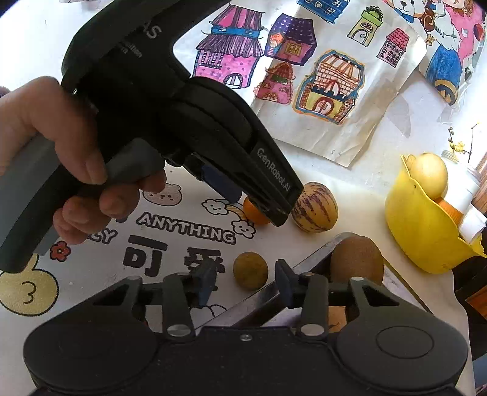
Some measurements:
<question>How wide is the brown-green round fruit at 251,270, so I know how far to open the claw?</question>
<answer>26mm</answer>
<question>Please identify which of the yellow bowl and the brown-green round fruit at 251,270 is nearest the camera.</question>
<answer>the brown-green round fruit</answer>
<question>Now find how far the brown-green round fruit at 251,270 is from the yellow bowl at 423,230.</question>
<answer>231mm</answer>
